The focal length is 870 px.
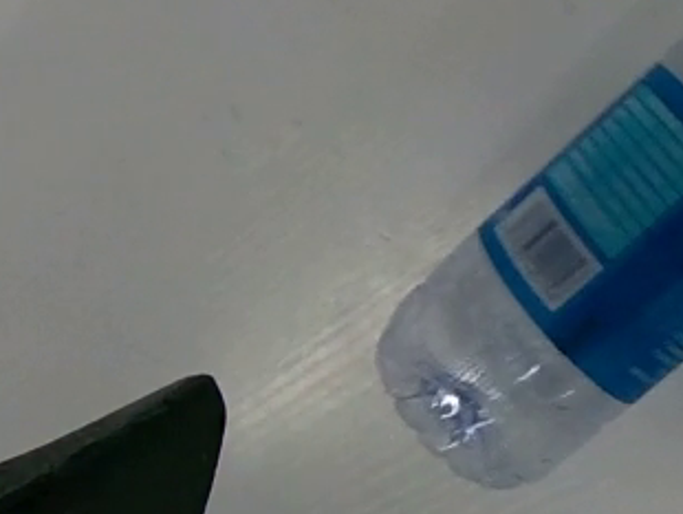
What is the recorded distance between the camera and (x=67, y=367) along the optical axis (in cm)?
32.9

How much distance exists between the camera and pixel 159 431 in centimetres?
13.2

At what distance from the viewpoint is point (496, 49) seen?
0.257 metres

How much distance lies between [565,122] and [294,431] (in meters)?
0.136

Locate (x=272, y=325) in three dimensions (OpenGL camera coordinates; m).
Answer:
(-0.022, -0.023, -0.296)

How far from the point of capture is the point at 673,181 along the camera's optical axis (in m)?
0.185

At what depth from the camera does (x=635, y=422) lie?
0.830 ft

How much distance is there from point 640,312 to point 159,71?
18.3cm

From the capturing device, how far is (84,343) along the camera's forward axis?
32.4 centimetres

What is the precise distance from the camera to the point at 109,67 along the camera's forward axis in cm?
30.8

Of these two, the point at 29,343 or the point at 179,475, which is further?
the point at 29,343

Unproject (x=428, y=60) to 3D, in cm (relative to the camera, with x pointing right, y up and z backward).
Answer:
(2.7, 6.0, -26.6)

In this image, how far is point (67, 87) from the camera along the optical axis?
0.315 meters

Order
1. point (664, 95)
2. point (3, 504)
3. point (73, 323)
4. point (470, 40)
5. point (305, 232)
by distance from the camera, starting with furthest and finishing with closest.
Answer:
point (73, 323) → point (305, 232) → point (470, 40) → point (664, 95) → point (3, 504)

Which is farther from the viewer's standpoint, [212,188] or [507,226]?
[212,188]

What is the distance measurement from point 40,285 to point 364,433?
0.129 metres

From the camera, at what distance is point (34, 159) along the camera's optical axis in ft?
1.061

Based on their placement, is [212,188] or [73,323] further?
[73,323]

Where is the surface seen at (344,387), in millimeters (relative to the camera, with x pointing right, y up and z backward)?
(2, -43, -288)

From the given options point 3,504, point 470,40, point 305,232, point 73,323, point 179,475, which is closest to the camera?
point 3,504

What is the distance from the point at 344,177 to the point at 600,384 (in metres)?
0.115

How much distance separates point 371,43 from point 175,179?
0.082 meters
